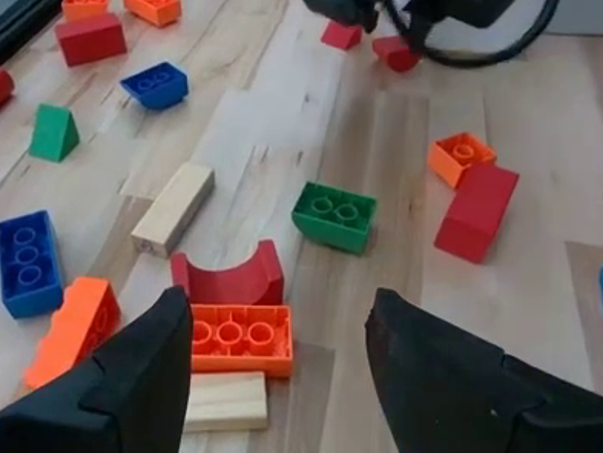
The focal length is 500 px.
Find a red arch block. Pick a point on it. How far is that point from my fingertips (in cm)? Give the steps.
Where the fingertips would meet: pixel (277, 317), depth ≈ 11.0 cm
Red arch block: pixel (227, 277), depth ≈ 29.7 cm
Forward = object depth - fingertip depth = 29.7 - 11.0 = 18.7 cm
Right of the fingertips ≈ -1.2 cm
Down from the fingertips ≈ 0.9 cm
Total distance = sqrt(forward^2 + right^2 + down^2) = sqrt(18.7^2 + (-1.2)^2 + 0.9^2) = 18.8 cm
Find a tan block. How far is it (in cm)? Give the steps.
Position in the image: (223, 401)
Opposite edges: (225, 373), (226, 431)
Size in pixels = sqrt((226 - 225)^2 + (431 - 373)^2) = 58 px
Actual size ≈ 2.7 cm
Depth = focal length * actual size / size in pixels = 500 * 2.7 / 58 = 23.3 cm
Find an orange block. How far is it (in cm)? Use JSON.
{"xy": [241, 335], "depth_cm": 25.4}
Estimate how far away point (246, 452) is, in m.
0.236
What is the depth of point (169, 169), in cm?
37.5
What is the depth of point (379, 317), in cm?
9.5
